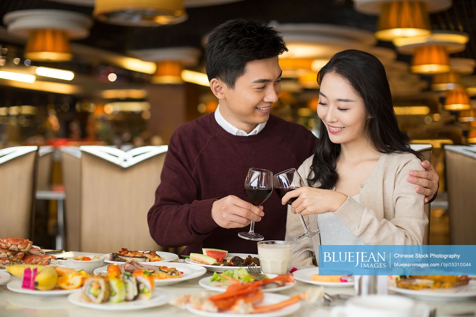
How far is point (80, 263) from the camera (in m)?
1.40
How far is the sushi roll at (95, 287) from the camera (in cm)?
109.5
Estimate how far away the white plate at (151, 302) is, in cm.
108.9
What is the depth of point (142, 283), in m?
1.13
